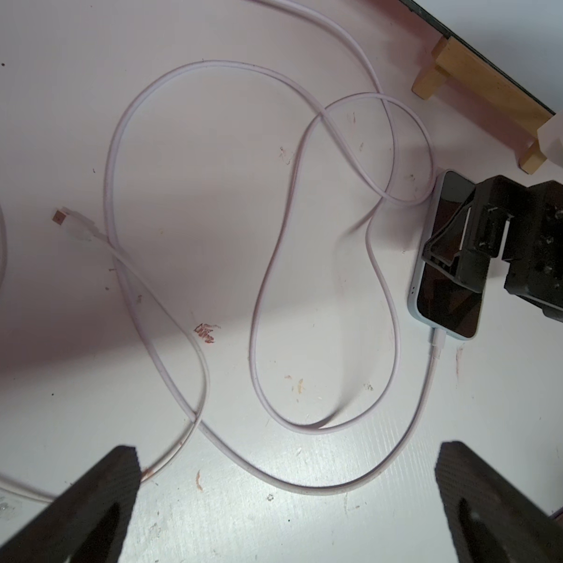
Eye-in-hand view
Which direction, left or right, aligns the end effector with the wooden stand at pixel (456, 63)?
Right.
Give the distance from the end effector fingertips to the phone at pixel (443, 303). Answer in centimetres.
24.3 centimetres.
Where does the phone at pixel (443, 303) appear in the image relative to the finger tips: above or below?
Above.
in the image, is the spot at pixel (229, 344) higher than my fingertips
Yes.
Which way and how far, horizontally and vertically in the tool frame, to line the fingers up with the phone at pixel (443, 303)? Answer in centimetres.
14.2 centimetres right and 6.2 centimetres down.
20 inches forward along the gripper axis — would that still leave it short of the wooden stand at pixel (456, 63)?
No.
